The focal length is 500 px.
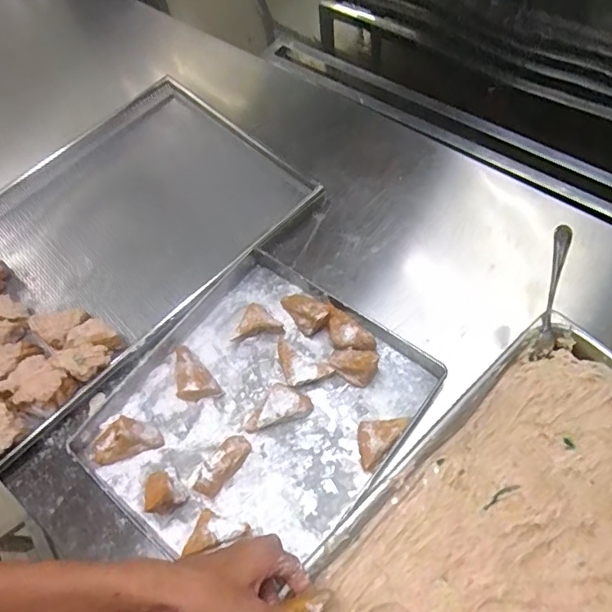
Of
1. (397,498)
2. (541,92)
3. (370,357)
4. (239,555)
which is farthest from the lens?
(541,92)

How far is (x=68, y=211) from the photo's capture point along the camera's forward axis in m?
0.863

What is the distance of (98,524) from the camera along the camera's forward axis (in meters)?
0.661

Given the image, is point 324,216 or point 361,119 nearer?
point 324,216

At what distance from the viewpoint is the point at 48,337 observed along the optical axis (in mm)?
710

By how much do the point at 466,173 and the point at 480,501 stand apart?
540 millimetres

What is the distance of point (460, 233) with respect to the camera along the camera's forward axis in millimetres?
775

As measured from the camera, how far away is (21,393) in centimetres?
66.9

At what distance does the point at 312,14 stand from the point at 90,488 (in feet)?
4.902

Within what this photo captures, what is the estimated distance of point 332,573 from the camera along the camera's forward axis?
506 mm

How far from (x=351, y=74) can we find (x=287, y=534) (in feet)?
4.311

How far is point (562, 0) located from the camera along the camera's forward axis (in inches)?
54.18

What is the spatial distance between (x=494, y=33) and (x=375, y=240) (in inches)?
44.89

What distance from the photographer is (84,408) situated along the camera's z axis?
685 mm

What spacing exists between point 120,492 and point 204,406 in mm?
142

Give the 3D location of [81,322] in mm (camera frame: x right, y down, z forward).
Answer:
(-319, 24, 711)

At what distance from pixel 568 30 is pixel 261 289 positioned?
4.350 feet

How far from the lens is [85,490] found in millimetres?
652

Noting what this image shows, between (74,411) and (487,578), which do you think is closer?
(487,578)

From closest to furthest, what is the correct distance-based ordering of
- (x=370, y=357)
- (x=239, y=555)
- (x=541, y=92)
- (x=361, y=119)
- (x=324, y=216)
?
(x=239, y=555)
(x=370, y=357)
(x=324, y=216)
(x=361, y=119)
(x=541, y=92)

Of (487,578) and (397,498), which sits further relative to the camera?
(397,498)

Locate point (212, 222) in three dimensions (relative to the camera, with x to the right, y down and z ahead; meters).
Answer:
(-0.157, -0.141, 0.841)

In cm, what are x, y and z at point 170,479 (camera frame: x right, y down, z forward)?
(-15.8, 20.3, 58.5)
